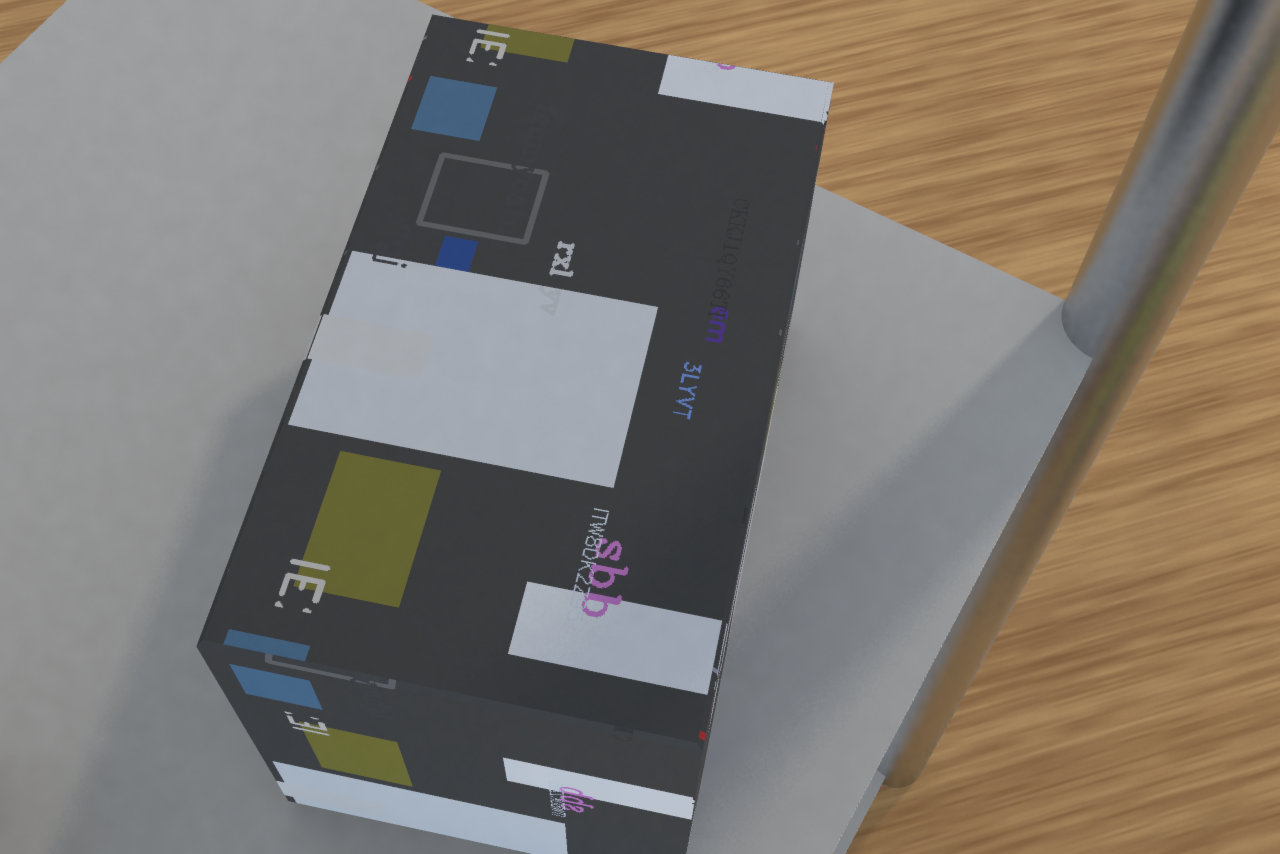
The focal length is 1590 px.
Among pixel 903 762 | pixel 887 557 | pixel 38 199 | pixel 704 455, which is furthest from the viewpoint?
pixel 903 762

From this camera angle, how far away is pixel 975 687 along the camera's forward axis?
1.933 feet

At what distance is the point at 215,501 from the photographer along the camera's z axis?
30.3cm

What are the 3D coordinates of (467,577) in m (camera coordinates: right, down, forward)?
(-0.024, 0.021, 0.218)

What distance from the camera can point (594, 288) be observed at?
242 mm

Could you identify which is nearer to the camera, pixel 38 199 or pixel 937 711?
pixel 38 199

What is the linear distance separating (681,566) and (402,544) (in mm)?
39

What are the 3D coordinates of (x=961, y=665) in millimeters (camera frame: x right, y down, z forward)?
(94, 70, 466)

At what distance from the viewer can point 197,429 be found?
1.020ft

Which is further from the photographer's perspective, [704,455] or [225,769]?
[225,769]

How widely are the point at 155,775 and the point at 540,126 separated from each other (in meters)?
0.130

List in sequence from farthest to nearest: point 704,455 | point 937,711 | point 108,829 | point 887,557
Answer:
point 937,711 > point 887,557 > point 108,829 > point 704,455

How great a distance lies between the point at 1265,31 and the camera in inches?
9.49

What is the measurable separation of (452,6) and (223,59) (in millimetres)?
412

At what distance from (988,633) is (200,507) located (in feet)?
0.771

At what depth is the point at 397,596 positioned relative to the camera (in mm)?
216

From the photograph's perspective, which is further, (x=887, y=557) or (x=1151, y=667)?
(x=1151, y=667)

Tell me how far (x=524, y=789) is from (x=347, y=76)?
18.4 centimetres

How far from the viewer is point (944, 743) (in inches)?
22.77

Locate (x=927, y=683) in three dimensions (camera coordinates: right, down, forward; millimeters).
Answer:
(87, 78, 485)

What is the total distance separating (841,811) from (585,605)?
0.277 ft

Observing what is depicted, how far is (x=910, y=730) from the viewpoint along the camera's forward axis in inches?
20.45

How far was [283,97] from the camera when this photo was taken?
0.353 m
